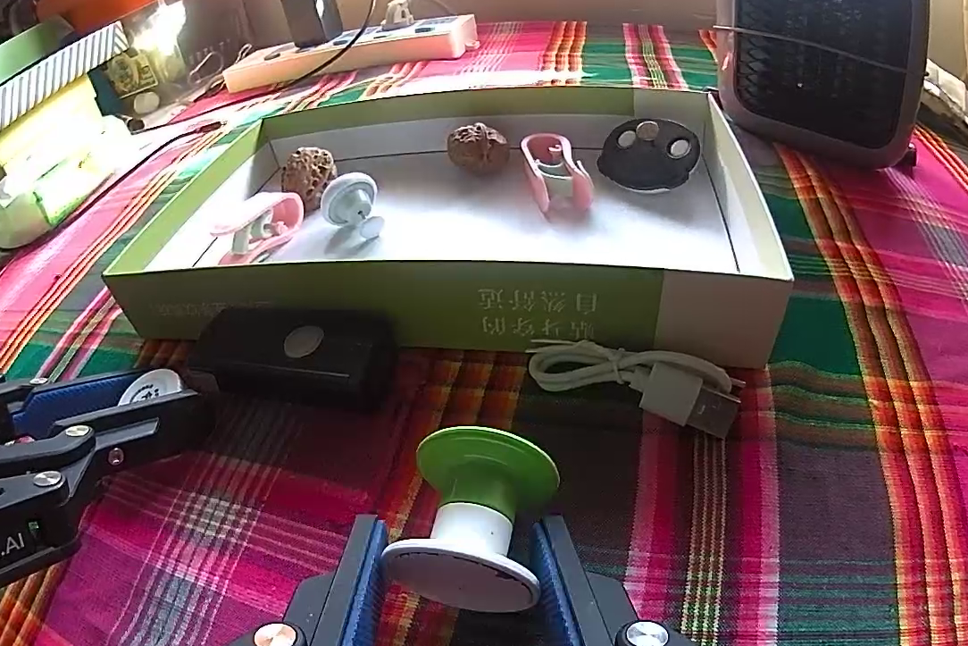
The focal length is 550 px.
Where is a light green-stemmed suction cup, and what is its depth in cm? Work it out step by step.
Position in the image: (484, 474)
Opposite edges: (455, 607), (486, 428)
Size in the image = sqrt((486 - 455)^2 + (607 - 428)^2) = 182 px
Actual size: about 3.9 cm
Depth = focal length * actual size / size in the image = 550 * 3.9 / 182 = 11.8 cm
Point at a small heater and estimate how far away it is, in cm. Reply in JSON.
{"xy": [821, 26], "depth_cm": 17.6}
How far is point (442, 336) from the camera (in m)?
0.168
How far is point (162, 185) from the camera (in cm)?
33.2
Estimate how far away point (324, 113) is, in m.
0.261
